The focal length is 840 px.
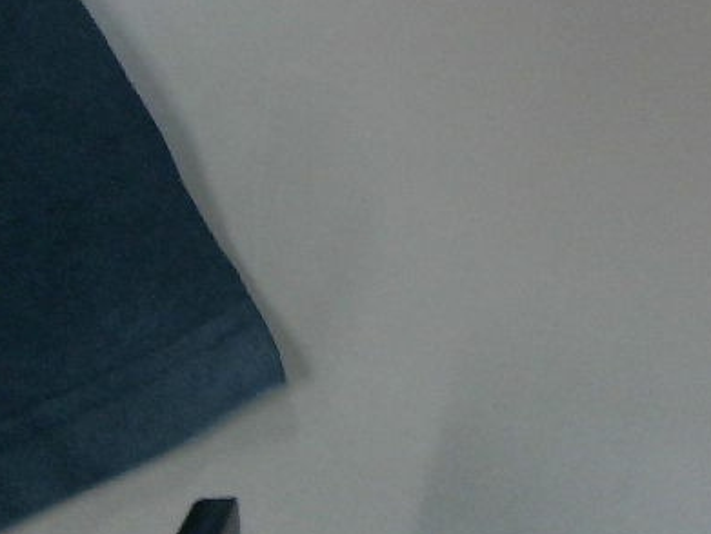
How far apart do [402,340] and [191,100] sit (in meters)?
0.082

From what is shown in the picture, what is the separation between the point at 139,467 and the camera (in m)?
0.195

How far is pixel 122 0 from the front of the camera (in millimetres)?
222

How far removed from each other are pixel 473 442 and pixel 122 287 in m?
0.091

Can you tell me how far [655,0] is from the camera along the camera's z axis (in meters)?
0.242

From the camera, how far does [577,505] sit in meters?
0.210

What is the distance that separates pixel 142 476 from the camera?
196 millimetres

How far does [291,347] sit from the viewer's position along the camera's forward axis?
0.679 ft

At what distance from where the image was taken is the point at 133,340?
0.639 feet

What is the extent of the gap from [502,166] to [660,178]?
47 millimetres

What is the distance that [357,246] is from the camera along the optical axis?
214 millimetres

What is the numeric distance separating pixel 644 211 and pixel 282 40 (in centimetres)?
11.0

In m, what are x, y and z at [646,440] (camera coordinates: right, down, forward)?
(0.075, 0.045, 0.216)

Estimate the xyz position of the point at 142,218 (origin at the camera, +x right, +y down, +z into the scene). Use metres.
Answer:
(-0.050, -0.012, 0.201)

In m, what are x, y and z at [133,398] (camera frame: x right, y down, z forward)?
(-0.049, 0.029, 0.192)

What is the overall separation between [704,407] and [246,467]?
11.9cm

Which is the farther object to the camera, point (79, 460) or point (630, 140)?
point (630, 140)

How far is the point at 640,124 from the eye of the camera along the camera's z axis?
0.233m

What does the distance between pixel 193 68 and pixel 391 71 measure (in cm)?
5.2
